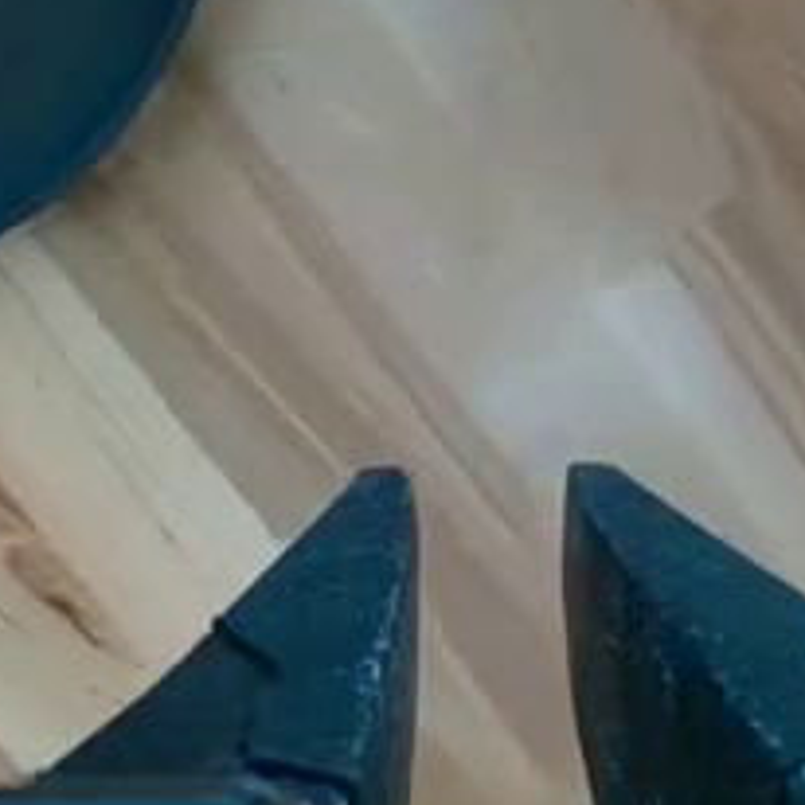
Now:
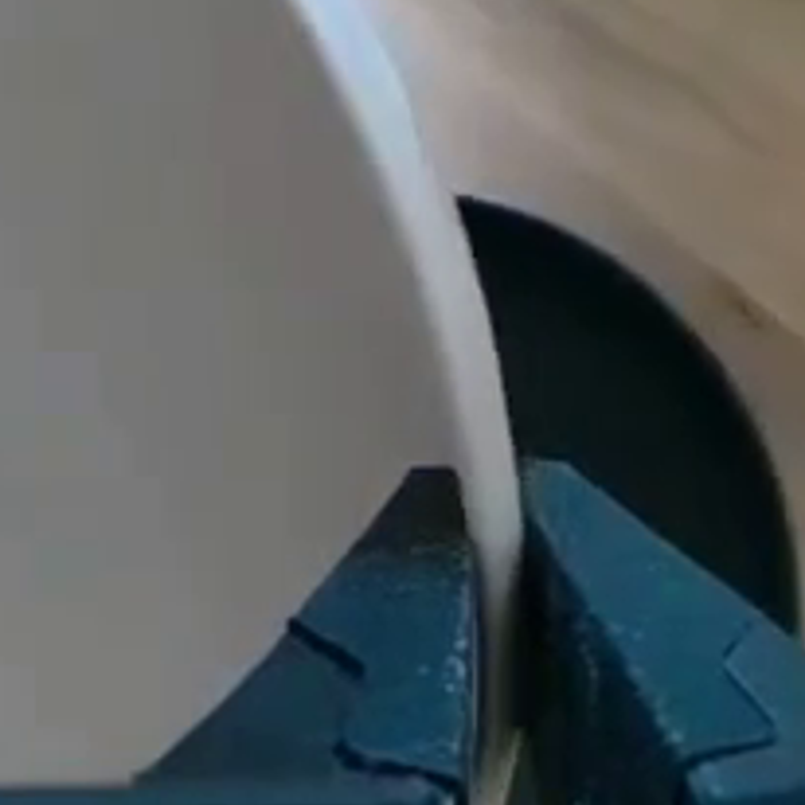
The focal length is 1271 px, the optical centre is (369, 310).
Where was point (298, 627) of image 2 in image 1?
on the gripper
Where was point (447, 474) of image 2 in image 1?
on the gripper
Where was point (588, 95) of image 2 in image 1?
out of view
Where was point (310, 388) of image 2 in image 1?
out of view
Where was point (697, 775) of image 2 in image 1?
on the gripper
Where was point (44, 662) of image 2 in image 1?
out of view
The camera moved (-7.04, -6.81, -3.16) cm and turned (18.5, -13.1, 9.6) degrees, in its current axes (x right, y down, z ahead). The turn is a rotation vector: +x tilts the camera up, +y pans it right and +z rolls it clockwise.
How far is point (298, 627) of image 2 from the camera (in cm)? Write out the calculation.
Same point in image 1: it moves with the camera, so can't triangulate
Estimated depth ≈ 7.4 cm
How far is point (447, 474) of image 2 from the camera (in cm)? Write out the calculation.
Same point in image 1: it moves with the camera, so can't triangulate
Estimated depth ≈ 10.0 cm
